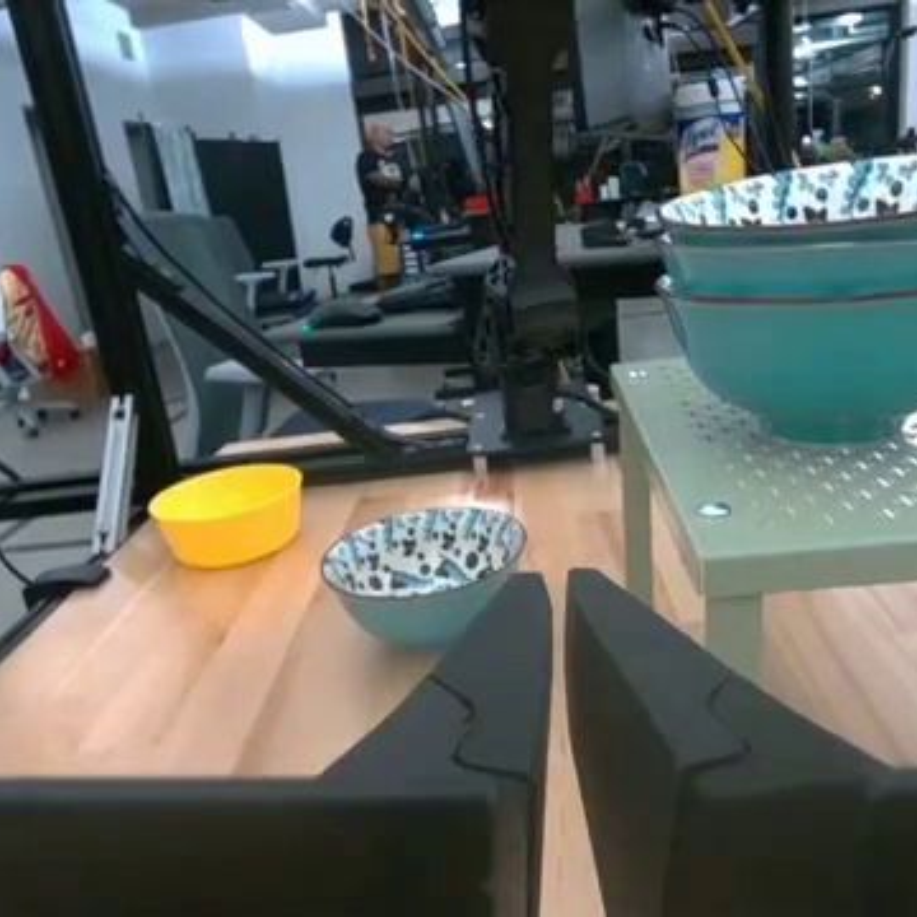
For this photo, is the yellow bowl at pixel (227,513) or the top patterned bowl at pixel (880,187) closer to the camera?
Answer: top patterned bowl
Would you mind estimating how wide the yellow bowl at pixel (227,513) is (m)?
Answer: 0.101
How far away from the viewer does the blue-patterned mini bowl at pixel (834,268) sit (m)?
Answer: 0.228
